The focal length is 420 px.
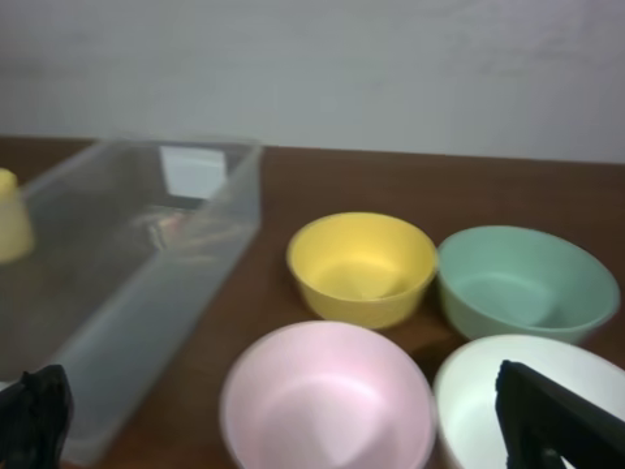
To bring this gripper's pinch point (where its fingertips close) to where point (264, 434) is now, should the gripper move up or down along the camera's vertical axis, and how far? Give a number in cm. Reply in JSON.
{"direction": "down", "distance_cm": 9.7}

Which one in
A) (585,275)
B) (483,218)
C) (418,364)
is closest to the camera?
(418,364)

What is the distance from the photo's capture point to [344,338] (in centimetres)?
29.4

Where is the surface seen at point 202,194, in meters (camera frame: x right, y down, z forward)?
(-0.129, -0.046, 0.484)

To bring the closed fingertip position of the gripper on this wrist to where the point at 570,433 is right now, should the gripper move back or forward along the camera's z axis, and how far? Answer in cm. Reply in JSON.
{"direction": "back", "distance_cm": 1.9}

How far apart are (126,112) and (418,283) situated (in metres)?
0.576

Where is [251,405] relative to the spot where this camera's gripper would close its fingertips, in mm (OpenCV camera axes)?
(-32, 79, 183)

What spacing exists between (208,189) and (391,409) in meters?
0.309

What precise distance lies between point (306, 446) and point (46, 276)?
0.294 m

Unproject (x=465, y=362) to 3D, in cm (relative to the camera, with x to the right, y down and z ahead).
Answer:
(9.6, 8.1, 27.6)

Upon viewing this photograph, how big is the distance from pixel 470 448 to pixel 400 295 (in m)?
0.106

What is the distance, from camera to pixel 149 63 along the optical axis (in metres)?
0.633

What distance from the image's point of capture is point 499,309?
0.362 m

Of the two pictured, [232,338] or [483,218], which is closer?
[232,338]

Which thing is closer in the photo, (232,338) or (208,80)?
(232,338)

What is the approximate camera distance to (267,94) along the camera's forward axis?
0.623 meters

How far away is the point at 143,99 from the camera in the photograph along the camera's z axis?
0.669 meters

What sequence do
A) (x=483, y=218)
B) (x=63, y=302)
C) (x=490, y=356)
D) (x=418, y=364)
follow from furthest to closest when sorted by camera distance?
(x=483, y=218) > (x=63, y=302) > (x=418, y=364) > (x=490, y=356)

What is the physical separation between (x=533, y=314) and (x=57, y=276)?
0.434 meters

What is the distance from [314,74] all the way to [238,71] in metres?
0.113

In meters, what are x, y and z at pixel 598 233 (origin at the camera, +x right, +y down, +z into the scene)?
(0.283, -0.001, 0.445)

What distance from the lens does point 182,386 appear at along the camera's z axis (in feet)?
1.003

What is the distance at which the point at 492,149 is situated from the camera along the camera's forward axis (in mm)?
601

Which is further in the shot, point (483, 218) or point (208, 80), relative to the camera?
point (208, 80)

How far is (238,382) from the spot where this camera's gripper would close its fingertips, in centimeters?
18.6

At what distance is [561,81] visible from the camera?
53.8 cm

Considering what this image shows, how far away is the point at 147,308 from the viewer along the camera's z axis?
0.275 m
